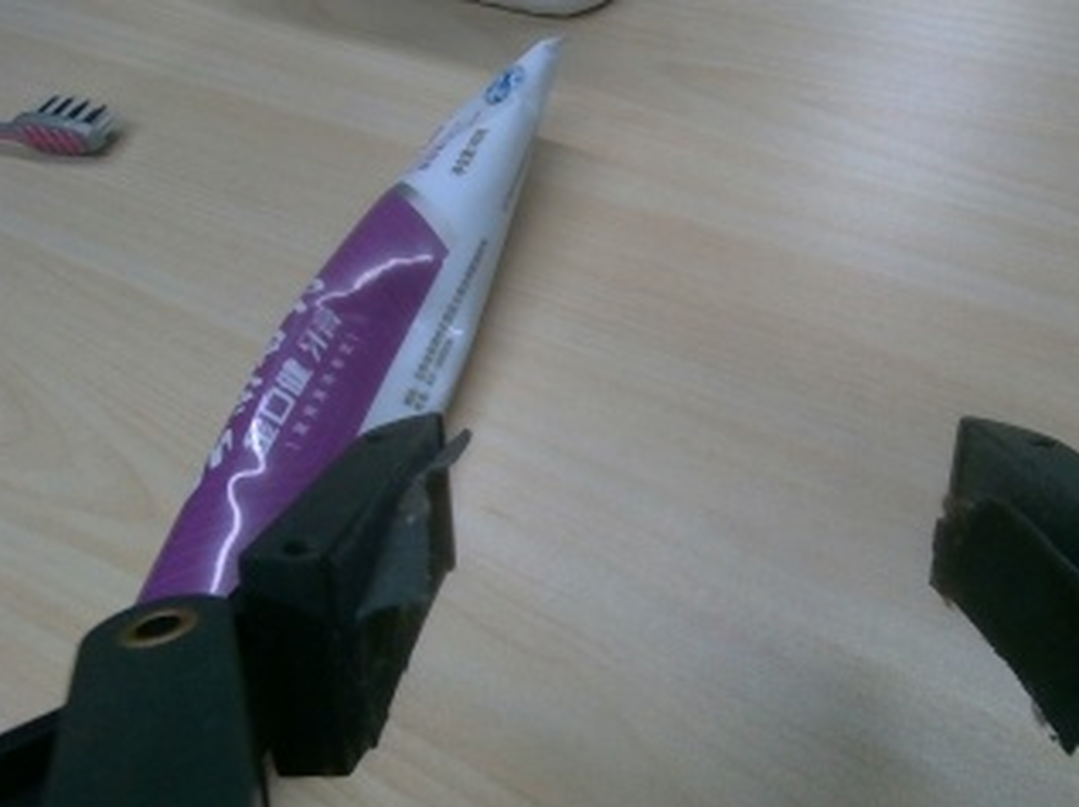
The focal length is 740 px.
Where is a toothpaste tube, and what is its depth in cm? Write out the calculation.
Location: (362, 366)
Opposite edges: (304, 291), (451, 390)
Size in pixels = √((451 - 304)² + (390 - 291)²) = 177 px
Actual size ≈ 3.7 cm
Distance = focal length · actual size / size in pixels = 740 · 3.7 / 177 = 15.5 cm
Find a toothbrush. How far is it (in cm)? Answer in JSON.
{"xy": [66, 127], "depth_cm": 23.4}
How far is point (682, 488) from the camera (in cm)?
15.7
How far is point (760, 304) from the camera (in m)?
0.184
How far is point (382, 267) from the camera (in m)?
0.162
